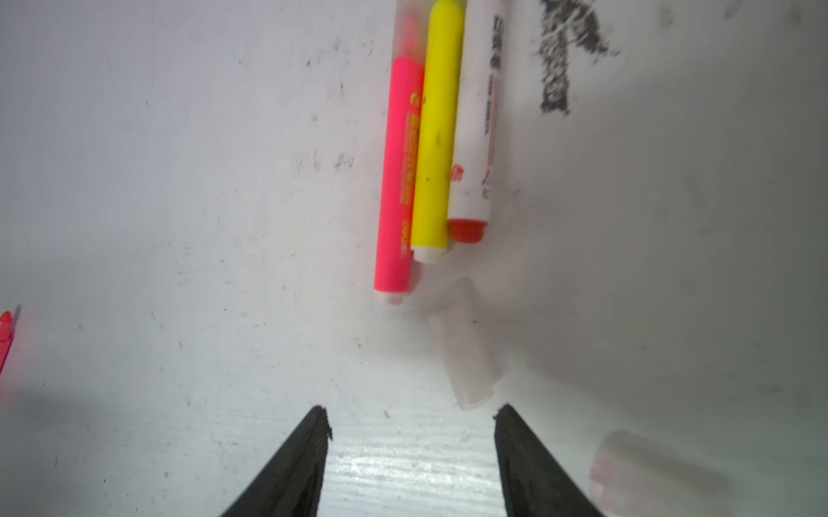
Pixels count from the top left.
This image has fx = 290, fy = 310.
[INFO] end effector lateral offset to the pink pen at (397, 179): Left: 5 mm
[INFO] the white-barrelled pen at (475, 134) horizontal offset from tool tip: Right: 25 mm
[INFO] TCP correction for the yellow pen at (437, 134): Right: 11 mm, up: 75 mm
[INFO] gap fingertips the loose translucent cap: 38 mm
